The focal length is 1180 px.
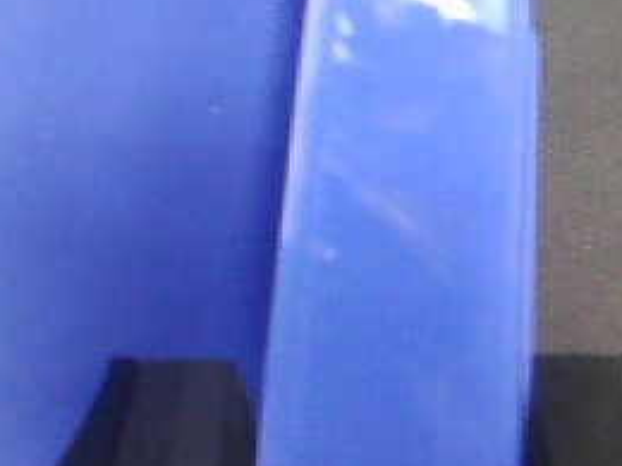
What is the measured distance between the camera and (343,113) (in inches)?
4.29

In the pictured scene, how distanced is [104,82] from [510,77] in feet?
0.678

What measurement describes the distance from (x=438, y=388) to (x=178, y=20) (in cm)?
21.7

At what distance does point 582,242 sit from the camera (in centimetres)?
40.2

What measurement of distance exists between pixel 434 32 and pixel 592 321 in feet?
0.972

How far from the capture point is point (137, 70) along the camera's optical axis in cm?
30.2

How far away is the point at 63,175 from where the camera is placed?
0.296 m

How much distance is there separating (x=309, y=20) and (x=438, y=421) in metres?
0.040

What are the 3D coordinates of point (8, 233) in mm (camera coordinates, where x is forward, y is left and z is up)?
(293, 73, 0)

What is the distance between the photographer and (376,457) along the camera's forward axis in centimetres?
10.4

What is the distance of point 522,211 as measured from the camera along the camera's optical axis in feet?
0.351

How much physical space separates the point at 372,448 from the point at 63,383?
18.9cm

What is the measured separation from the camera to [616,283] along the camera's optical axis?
397 mm

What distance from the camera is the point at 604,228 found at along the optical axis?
1.328 ft

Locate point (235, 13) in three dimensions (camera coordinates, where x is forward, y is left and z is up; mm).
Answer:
(305, 20, 57)

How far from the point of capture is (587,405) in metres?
0.106

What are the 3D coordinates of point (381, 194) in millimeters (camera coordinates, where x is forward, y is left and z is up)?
(107, -6, 3)

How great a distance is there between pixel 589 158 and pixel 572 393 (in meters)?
0.321
